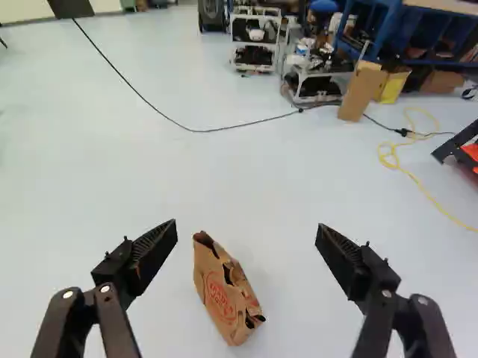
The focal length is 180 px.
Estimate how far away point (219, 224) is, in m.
1.02
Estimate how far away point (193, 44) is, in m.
2.91
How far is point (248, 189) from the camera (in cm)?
117.4
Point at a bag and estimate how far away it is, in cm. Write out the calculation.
Pixel: (228, 297)
Edge pixels: (196, 233), (247, 336)
Span in pixels = √((247 - 196)² + (336 - 233)²) = 115 px
True span ≈ 39.6 cm
Distance from the camera = focal length × true span / span in pixels = 180 × 39.6 / 115 = 62.0 cm
